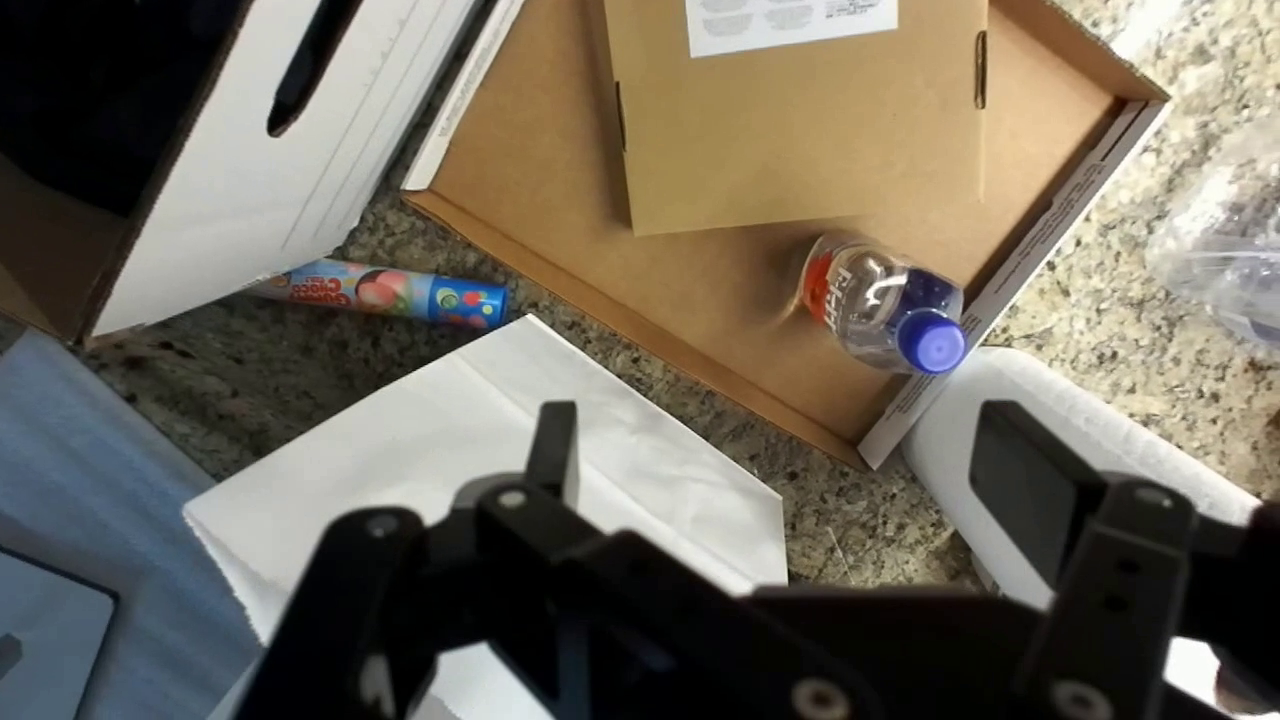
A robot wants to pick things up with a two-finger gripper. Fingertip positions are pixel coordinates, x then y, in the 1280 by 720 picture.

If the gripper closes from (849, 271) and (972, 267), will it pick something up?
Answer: No

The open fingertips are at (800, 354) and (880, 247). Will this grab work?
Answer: No

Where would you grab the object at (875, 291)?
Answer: [[860, 373], [949, 273]]

